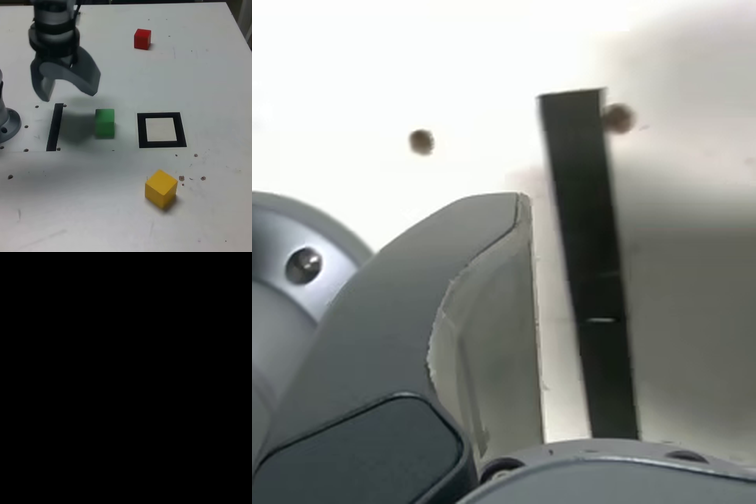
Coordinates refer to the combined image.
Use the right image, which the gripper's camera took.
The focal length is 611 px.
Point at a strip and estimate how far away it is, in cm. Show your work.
Pixel: (591, 272)
Edge pixels: (566, 268), (620, 262)
Apparent span = √((620 - 566)² + (268 - 262)²) = 54 px
Actual span ≈ 1.9 cm
Depth = focal length · actual span / apparent span = 611 · 1.9 / 54 = 21.5 cm
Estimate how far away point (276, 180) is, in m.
0.218
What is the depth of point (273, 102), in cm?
20.4
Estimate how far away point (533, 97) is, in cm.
18.5
